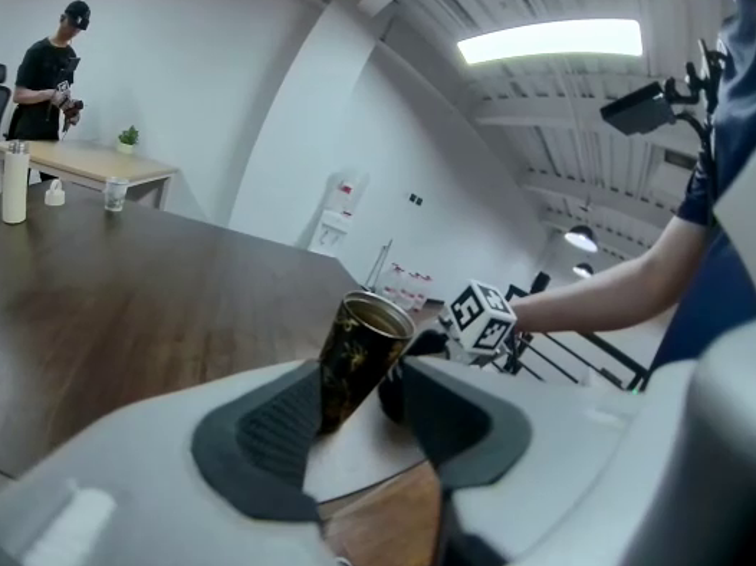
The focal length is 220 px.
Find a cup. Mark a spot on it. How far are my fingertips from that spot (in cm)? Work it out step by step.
Where the fingertips would meet: pixel (361, 353), depth: about 11.0 cm
Cup: pixel (357, 356), depth: about 20.1 cm
Forward = object depth - fingertip depth = 20.1 - 11.0 = 9.1 cm
Right of the fingertips: about 0.2 cm
Down from the fingertips: about 4.8 cm
Distance = sqrt(forward^2 + right^2 + down^2) = sqrt(9.1^2 + 0.2^2 + 4.8^2) = 10.3 cm
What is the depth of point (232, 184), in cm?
163.2
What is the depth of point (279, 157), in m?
1.538
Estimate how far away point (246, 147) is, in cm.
155.4
